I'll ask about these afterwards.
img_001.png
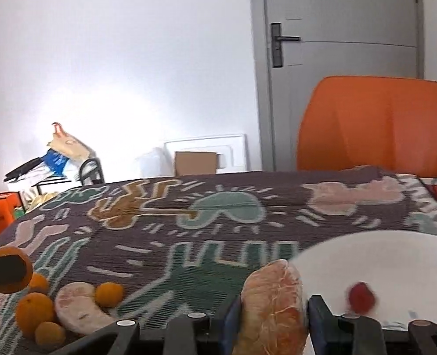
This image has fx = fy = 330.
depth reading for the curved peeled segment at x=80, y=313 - 252 mm.
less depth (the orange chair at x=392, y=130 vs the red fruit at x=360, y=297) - The red fruit.
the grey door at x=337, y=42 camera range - 1499 mm.
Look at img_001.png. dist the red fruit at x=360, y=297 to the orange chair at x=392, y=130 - 635 mm.
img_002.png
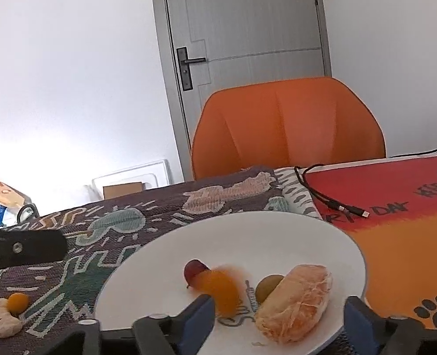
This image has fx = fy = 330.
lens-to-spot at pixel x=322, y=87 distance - 829 mm.
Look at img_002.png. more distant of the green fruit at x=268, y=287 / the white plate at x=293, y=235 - The white plate.
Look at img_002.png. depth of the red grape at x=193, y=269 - 275 mm.
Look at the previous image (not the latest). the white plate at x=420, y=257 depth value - 235 mm.
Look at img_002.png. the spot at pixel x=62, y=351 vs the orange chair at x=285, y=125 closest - The spot at pixel x=62, y=351.
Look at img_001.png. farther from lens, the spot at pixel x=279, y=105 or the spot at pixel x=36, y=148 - The spot at pixel x=36, y=148.
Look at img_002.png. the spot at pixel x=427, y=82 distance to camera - 841 mm.
